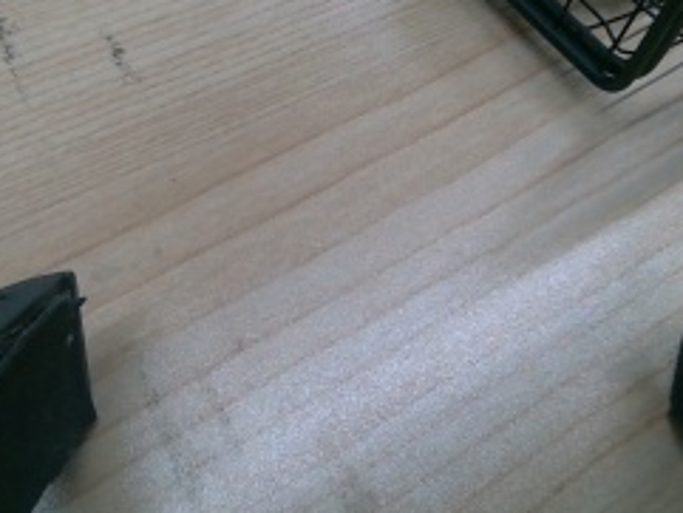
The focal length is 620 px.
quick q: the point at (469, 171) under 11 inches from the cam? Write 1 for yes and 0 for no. 1
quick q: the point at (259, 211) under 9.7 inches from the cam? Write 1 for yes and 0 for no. 1
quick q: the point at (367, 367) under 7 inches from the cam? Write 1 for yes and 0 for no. 1
